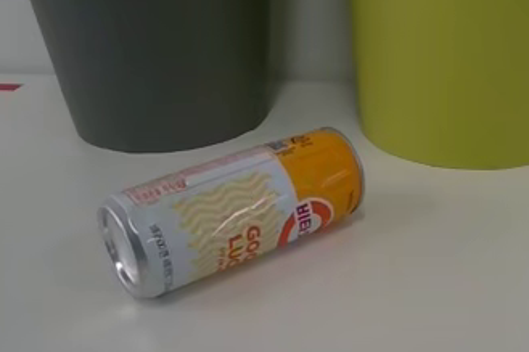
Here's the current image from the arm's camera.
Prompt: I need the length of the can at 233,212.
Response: about 137 mm

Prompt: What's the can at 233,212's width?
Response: about 55 mm

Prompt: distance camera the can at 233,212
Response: about 305 mm

